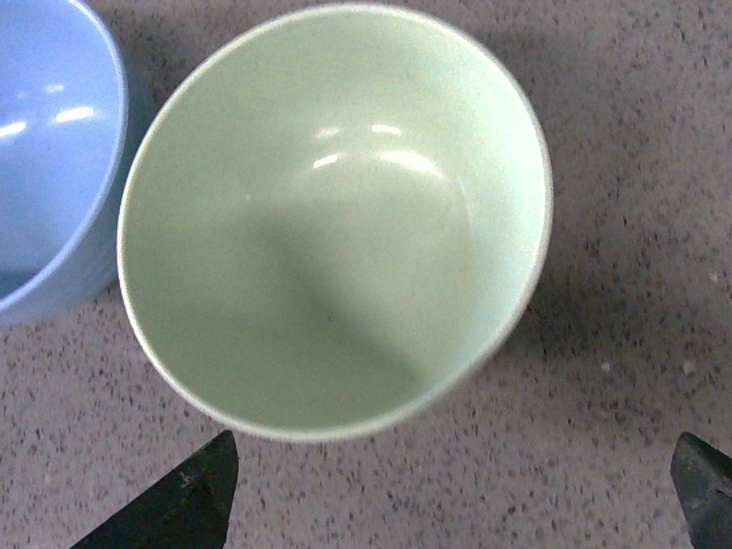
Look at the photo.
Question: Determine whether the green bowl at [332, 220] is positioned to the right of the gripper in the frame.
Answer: No

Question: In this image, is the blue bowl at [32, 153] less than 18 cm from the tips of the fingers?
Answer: No

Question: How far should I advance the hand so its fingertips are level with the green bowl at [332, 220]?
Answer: 5.1 in

